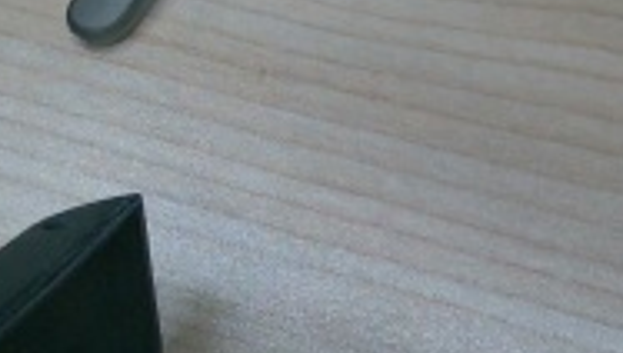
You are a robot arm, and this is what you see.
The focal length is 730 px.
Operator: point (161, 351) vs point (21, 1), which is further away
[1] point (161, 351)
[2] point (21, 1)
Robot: 2
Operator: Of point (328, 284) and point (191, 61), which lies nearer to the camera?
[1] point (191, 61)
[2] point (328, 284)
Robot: 2
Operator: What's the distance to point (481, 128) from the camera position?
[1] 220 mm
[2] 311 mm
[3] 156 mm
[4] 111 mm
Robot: 4
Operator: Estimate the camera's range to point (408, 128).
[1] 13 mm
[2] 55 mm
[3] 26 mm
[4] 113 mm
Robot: 4
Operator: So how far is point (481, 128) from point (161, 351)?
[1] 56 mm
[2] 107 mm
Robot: 1
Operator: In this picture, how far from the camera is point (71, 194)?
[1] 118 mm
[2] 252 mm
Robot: 1
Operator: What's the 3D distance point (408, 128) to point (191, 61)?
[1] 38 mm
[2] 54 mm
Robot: 1
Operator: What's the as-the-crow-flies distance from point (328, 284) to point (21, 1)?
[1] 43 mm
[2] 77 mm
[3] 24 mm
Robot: 2
